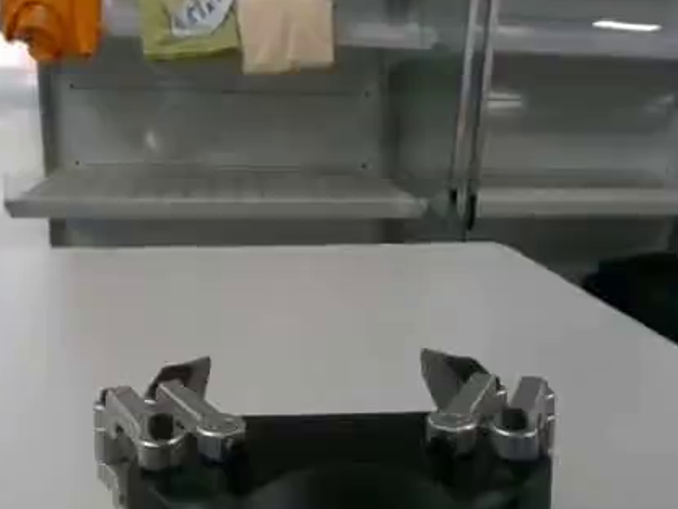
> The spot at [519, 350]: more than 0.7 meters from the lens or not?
no
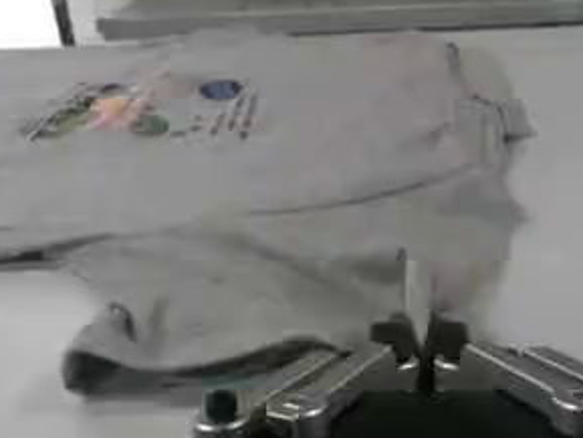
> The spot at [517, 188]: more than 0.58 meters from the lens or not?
no
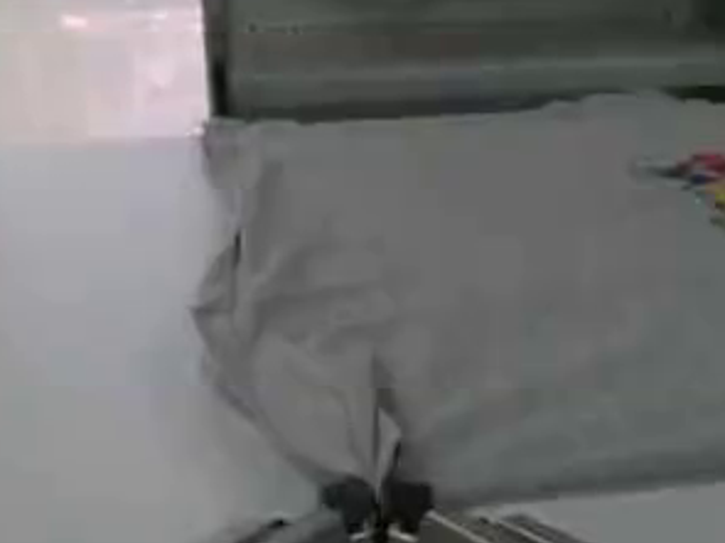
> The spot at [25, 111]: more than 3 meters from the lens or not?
no
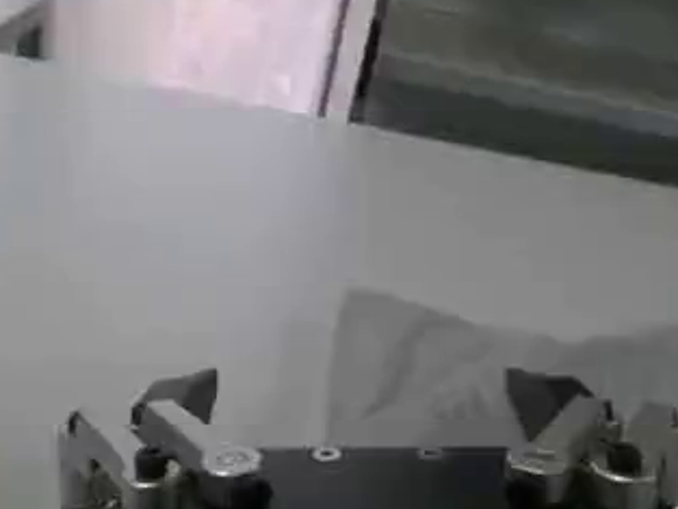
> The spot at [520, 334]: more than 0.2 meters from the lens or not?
yes
